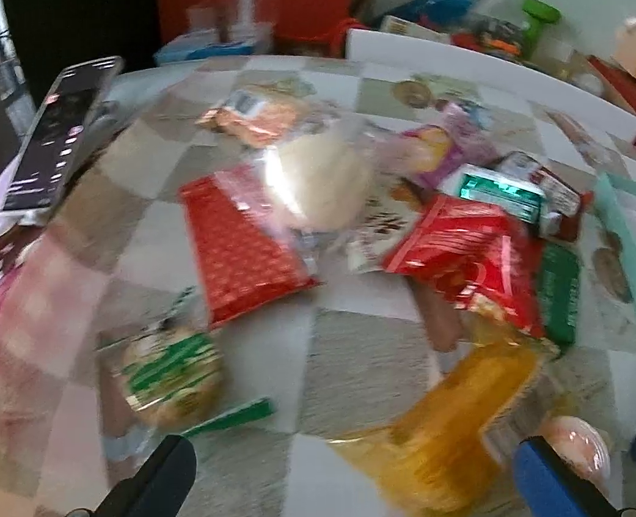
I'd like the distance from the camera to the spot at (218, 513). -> 5.1 inches
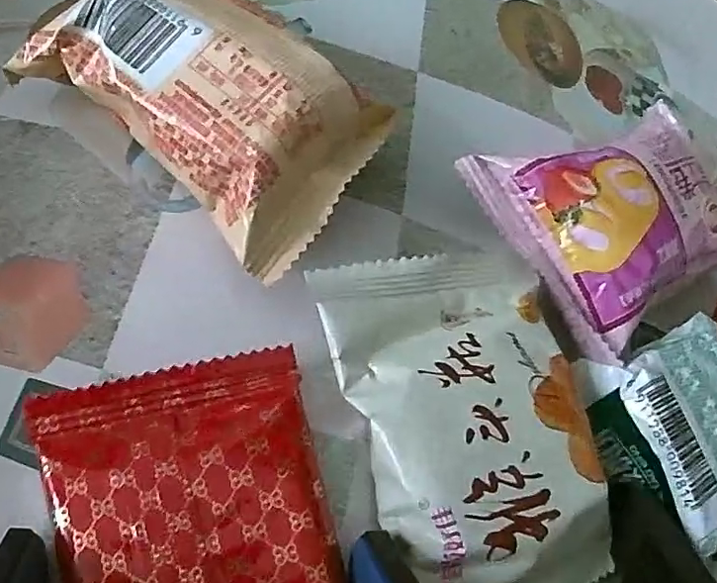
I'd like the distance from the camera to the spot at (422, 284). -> 5.6 inches
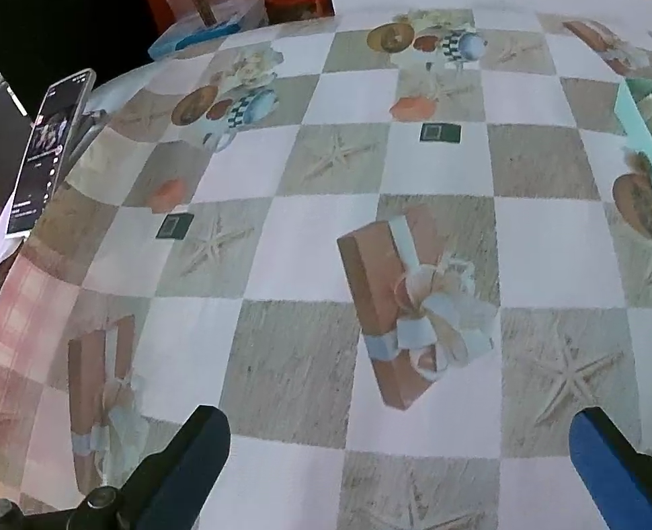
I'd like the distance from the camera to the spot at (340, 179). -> 9.2 inches
